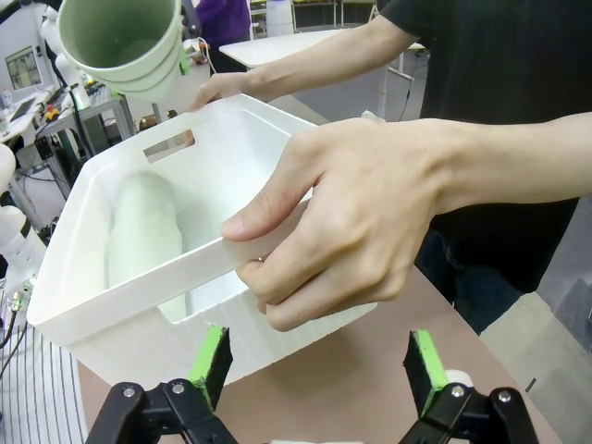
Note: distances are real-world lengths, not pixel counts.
How far is pixel (93,109) away from pixel (77,168)? -> 31.0 inches
Work out how far pixel (478,69) is from the camera's viewpoint. -> 15.0 inches
What's the depth to pixel (66,79)? -> 59.1 inches
Assess if pixel (547,34) is at a larger distance from the camera than pixel (77,168). (Y/N) -> N
